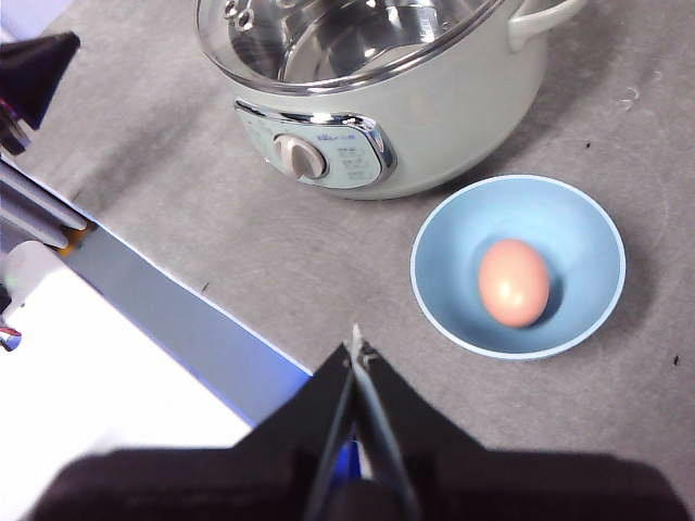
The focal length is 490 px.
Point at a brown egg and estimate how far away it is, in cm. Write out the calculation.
Location: (515, 281)
Opposite edges: (514, 239), (514, 327)
Apparent size = 327 − 239 = 88 px
Actual size ≈ 5.7 cm
Distance = focal length × actual size / apparent size = 490 × 5.7 / 88 = 31.7 cm
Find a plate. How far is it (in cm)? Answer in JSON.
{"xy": [456, 293], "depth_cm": 33.4}
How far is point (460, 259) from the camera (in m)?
0.341
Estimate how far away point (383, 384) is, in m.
0.103
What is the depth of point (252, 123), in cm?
35.3
